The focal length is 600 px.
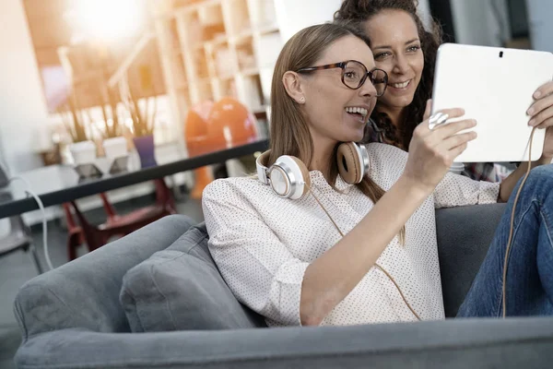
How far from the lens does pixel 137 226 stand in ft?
9.78

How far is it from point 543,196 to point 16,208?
5.60 ft

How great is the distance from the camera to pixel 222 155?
2.71 meters

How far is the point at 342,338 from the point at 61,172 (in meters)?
2.51

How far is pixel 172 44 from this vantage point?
22.6ft

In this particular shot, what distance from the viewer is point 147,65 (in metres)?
6.98

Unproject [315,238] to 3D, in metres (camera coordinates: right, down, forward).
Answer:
(0.08, 0.10, 1.17)

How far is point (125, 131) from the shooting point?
2898 mm

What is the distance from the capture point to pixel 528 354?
2.07ft

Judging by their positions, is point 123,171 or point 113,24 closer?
point 123,171

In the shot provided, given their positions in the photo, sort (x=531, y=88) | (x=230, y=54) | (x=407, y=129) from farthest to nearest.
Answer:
(x=230, y=54) > (x=407, y=129) > (x=531, y=88)

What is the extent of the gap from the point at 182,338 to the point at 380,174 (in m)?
0.79

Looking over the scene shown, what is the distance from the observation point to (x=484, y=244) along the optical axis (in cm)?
138

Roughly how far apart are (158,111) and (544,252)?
615cm

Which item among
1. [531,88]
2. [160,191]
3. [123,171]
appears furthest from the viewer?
[160,191]

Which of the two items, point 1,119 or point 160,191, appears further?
point 1,119

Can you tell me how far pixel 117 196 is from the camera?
6812mm

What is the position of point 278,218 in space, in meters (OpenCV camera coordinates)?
(0.00, 0.07, 1.16)

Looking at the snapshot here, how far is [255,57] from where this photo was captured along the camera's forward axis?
19.7 ft

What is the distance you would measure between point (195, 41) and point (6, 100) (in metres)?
2.10

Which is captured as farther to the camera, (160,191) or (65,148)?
(65,148)

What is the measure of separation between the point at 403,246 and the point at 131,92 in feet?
5.55

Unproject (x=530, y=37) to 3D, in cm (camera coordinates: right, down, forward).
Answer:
(273, -158, 646)
